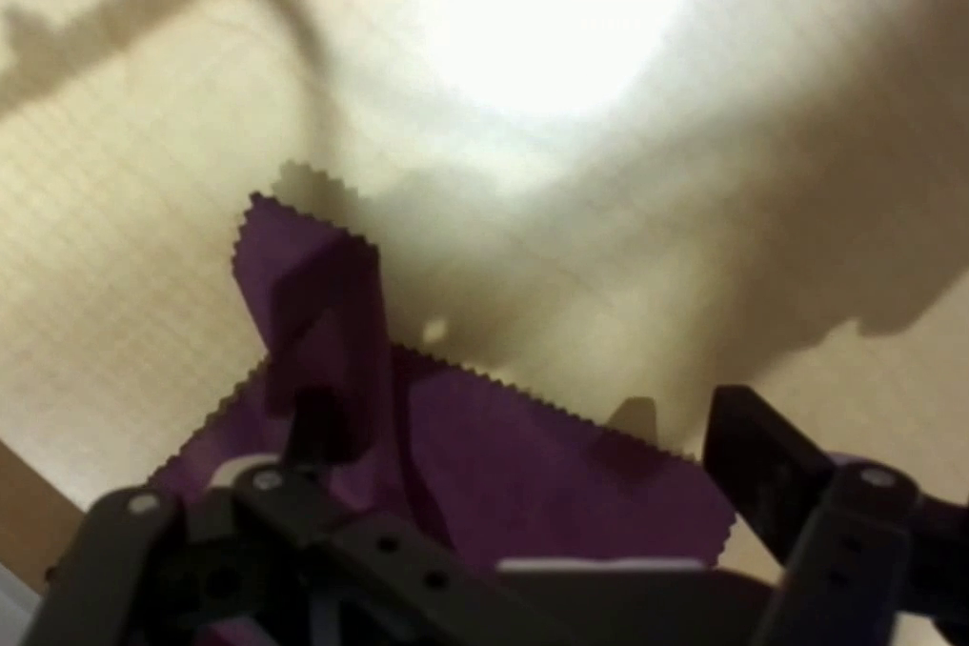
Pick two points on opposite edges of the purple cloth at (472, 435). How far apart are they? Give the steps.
Real size ≈ 13.1 cm
Edges: (266, 362), (729, 527)
Size in the image = √((729 − 266)² + (527 − 362)²) = 492 px
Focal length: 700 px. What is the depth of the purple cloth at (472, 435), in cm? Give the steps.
Depth = focal length × real size / size in the image = 700 × 13.1 / 492 = 18.6 cm
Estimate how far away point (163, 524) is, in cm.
10.1
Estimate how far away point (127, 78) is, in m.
0.152
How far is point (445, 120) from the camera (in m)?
0.163
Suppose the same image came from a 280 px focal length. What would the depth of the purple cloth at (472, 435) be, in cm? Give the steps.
Depth = focal length × real size / size in the image = 280 × 13.1 / 492 = 7.5 cm
